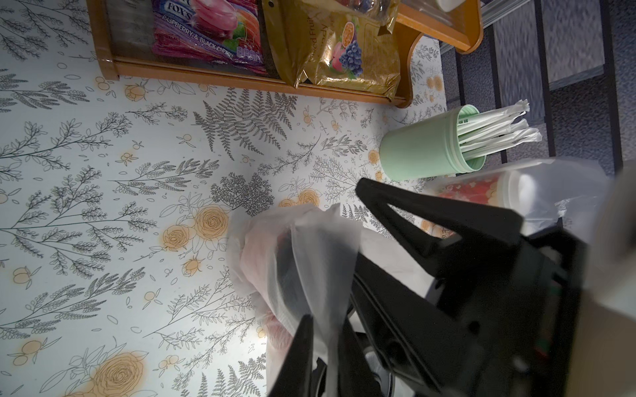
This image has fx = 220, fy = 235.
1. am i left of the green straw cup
Yep
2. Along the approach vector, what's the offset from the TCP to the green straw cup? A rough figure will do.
Approx. 13 in
